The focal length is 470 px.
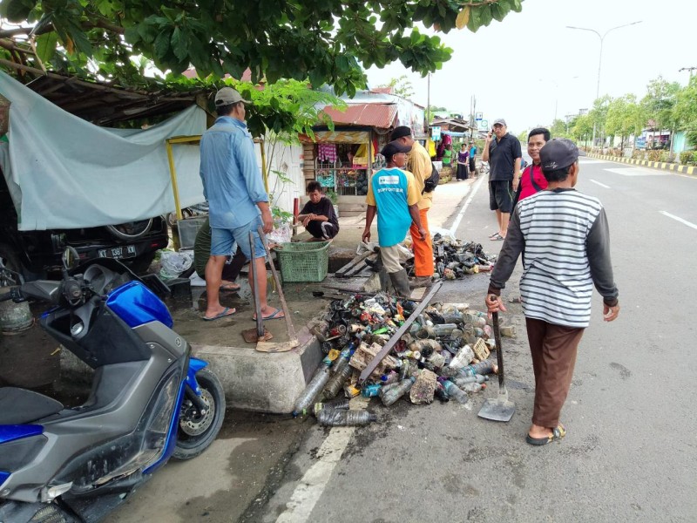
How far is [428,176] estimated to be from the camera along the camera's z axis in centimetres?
632

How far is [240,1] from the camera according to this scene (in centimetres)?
322

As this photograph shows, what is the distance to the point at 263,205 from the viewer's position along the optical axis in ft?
13.0

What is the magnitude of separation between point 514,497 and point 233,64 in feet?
10.9

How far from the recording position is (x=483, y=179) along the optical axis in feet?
78.4

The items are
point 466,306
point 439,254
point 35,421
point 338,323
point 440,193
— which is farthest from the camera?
point 440,193

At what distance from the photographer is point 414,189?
5.23 metres

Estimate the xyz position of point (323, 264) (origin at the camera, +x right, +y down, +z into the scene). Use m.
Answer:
(-0.30, 0.04, 5.61)

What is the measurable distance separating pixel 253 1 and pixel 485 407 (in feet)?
10.8

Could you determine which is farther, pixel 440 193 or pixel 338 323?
pixel 440 193

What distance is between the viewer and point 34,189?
4.45 m

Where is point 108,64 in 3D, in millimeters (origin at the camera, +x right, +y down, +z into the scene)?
(-2717, -2234, 5320)

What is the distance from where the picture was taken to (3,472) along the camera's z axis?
1.87 meters

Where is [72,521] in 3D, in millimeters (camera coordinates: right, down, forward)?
(-1217, 1148, 2074)

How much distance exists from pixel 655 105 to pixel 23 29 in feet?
122

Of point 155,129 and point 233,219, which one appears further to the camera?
point 155,129

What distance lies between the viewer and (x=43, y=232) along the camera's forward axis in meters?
5.35

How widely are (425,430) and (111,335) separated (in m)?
2.04

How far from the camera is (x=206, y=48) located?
3127 millimetres

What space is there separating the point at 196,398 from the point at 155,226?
401 cm

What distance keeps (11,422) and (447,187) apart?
63.3 feet

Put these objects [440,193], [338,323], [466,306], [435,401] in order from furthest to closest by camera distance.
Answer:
[440,193], [466,306], [338,323], [435,401]
